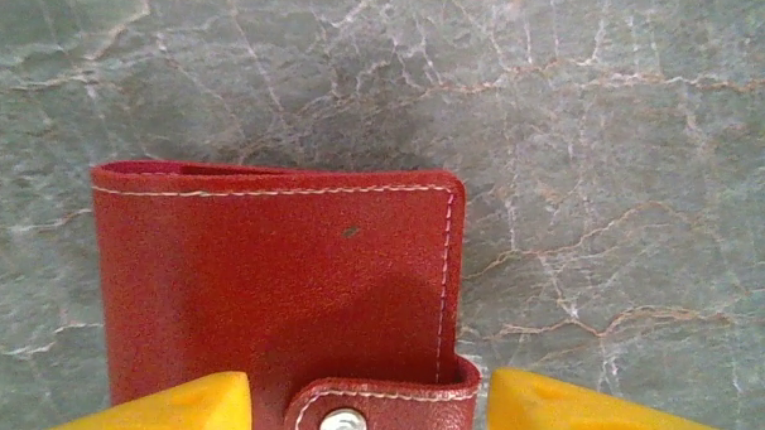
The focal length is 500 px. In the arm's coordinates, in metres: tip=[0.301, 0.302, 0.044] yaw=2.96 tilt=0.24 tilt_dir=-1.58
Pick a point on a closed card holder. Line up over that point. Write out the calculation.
Closed card holder: at (273, 274)
Spot straight below the gripper: (368, 391)
Error right in the picture ≈ -0.017 m
Error up in the picture ≈ 0.022 m
Picture right, in the arm's axes = (cos(yaw), sin(yaw)) = (cos(2.96), sin(2.96)) = (-0.984, 0.181)
Picture up, in the arm's axes = (-sin(yaw), cos(yaw)) = (-0.181, -0.984)
Move = error right · picture right + error up · picture up = -0.017 · (-0.984, 0.181) + 0.022 · (-0.181, -0.984) = (0.013, -0.025) m
Goal = tip + move = (0.301, 0.302) + (0.013, -0.025) = (0.314, 0.277) m
Length of the move = √(0.013² + (-0.025)²) = 0.028 m
Lined up to begin with (within 0.02 m)? 0.028 ≥ 0.02, so no
